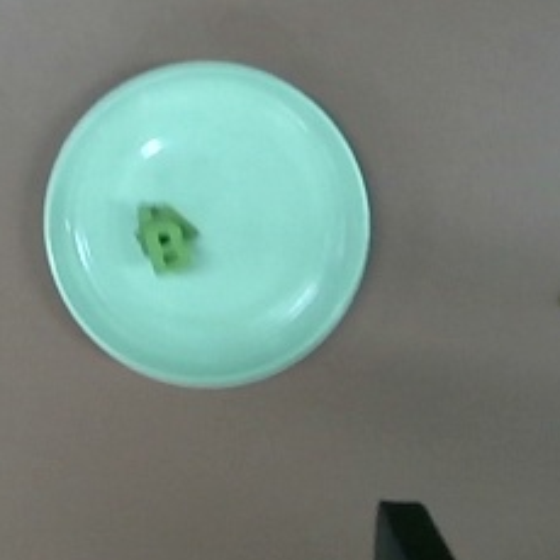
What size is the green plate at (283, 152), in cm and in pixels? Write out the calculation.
Actual size ~ 20.4 cm
Opposite edges: (205, 62), (205, 388)
Apparent size = 388 - 62 = 326 px
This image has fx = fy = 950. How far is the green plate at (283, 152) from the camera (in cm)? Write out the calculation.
Distance from the camera = focal length * actual size / apparent size = 950 * 20.4 / 326 = 59.4 cm
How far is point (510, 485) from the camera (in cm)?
62.3
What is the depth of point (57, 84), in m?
0.603
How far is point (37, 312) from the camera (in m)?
0.617
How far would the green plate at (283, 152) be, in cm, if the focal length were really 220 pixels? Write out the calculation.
Distance from the camera = focal length * actual size / apparent size = 220 * 20.4 / 326 = 13.8 cm
